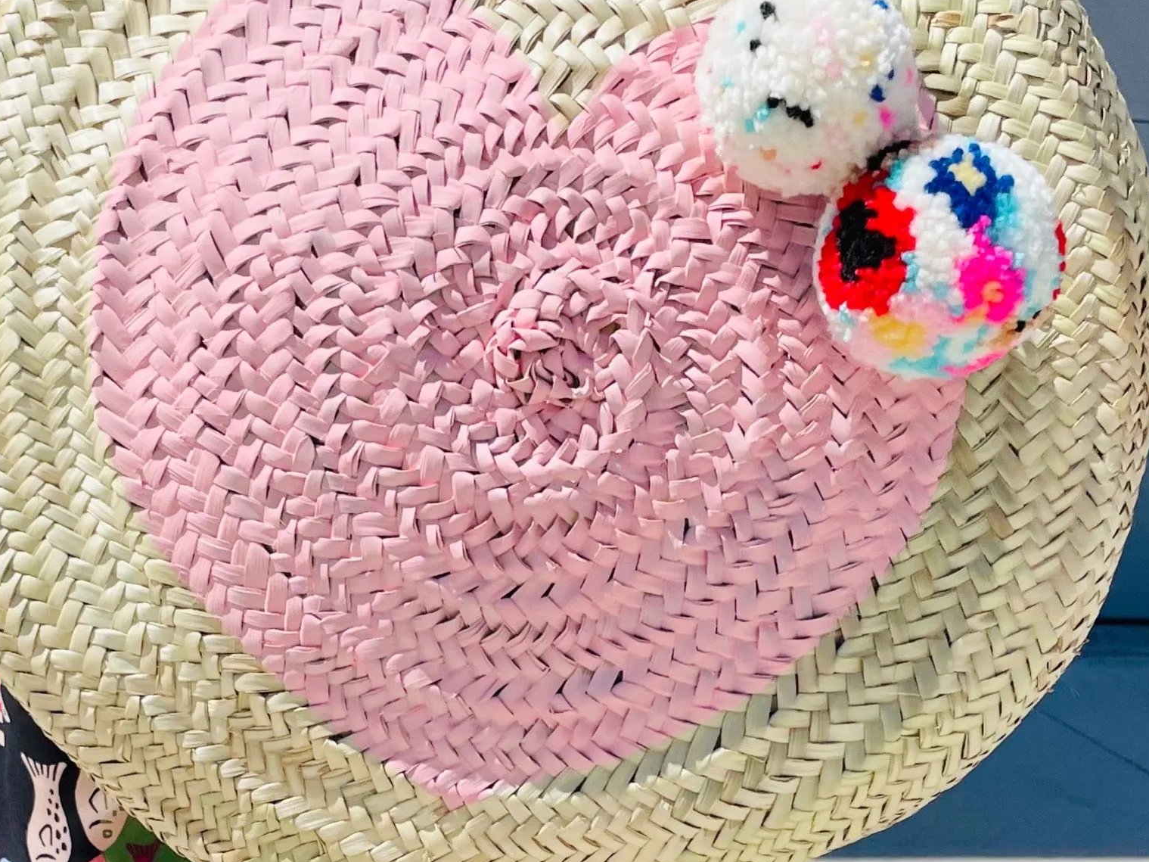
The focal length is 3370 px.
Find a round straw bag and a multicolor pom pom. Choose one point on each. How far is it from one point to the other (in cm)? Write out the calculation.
Round straw bag: pixel (509, 307), depth ≈ 121.9 cm
Multicolor pom pom: pixel (938, 257), depth ≈ 113.4 cm
Gap across the image ≈ 13.9 cm
Depth gap = 121.9 - 113.4 = 8.5 cm
Total distance = sqrt(gap across the image^2 + depth gap^2) = sqrt(13.9^2 + 8.5^2) = 16.3 cm
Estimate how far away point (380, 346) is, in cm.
121.9
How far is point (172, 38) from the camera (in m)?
1.263
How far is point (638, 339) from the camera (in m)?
1.208
